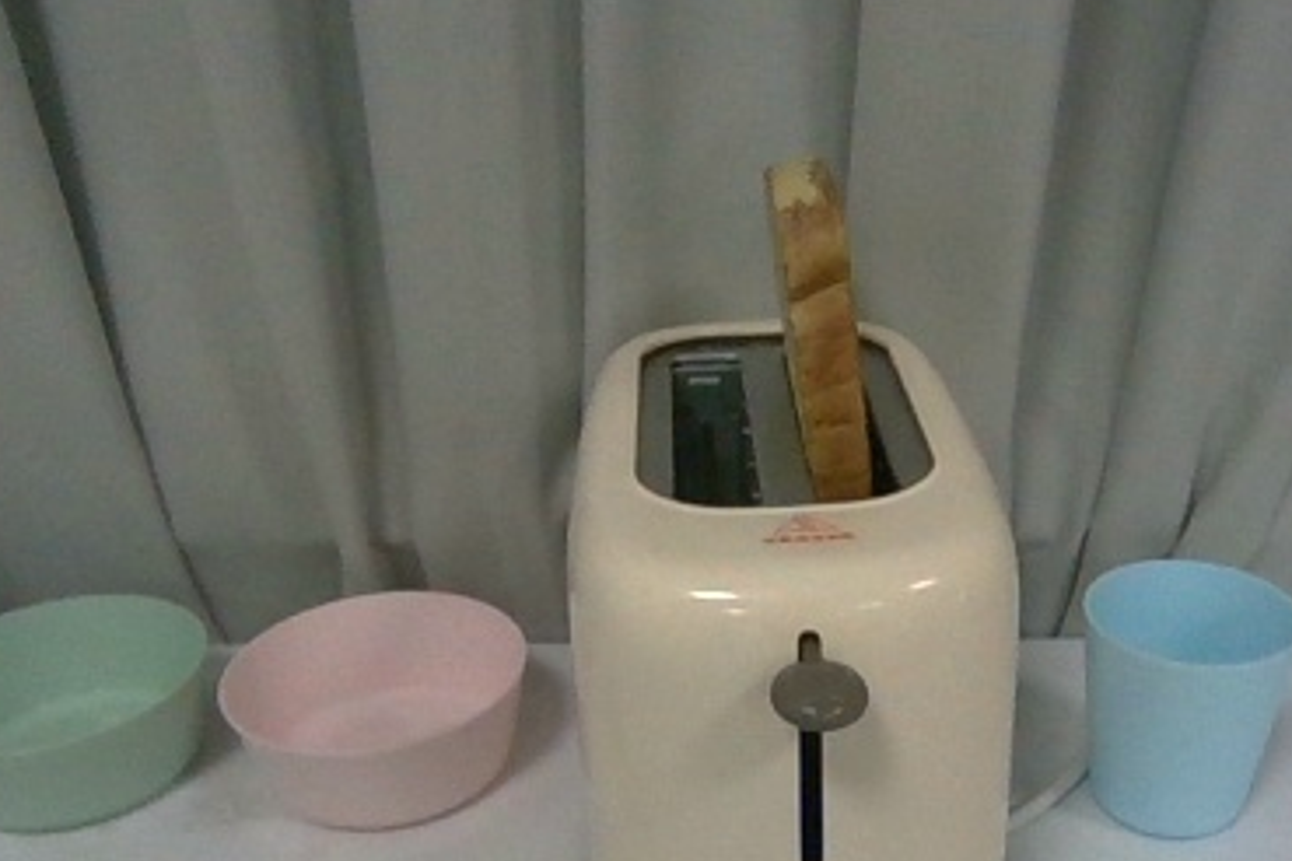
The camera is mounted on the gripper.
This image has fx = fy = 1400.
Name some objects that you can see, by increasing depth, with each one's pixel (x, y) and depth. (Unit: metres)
- bread slice: [807, 211], 0.403 m
- pink bowl: [390, 708], 0.584 m

